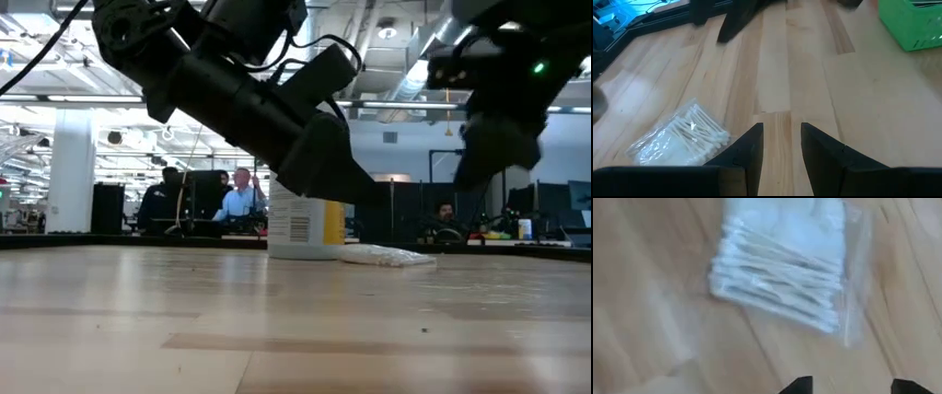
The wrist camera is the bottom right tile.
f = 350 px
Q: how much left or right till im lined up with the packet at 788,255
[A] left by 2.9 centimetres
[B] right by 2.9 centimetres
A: A
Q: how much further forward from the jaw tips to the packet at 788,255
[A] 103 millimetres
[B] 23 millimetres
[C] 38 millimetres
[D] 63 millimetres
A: A
